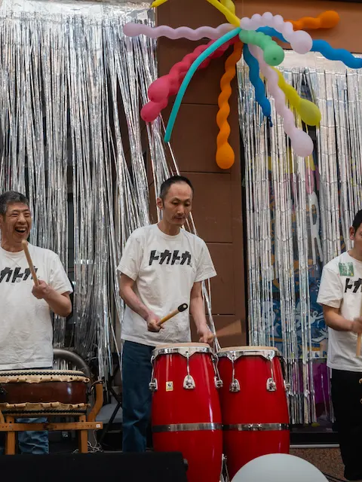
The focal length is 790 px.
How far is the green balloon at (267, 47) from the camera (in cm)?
446.5
